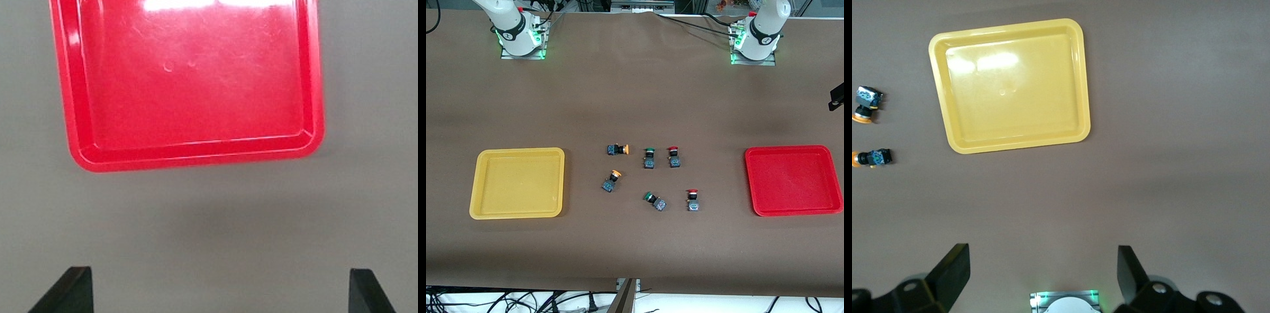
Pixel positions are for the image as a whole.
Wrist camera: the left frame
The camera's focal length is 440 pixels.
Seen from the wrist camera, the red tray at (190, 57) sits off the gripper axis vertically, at 3.9 inches up.
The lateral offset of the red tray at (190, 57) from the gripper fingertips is 2.7 inches to the left.
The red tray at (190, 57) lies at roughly 22.7 inches from the camera.
